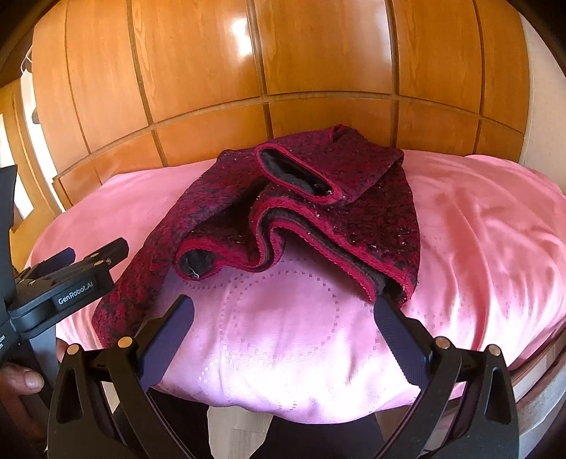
Is it pixel [354, 233] or pixel [321, 98] that's farther from the camera? Pixel [321, 98]
Determine whether pixel [441, 103] or pixel [188, 230] is closer to the camera. Pixel [188, 230]
Which object has the greater depth, pixel [226, 348] or pixel [210, 73]? Pixel [210, 73]
Give me the depth of pixel [323, 215]. 7.2 inches
What's the length of the vector from pixel [323, 215] to pixel [354, 233]? 1.7 inches
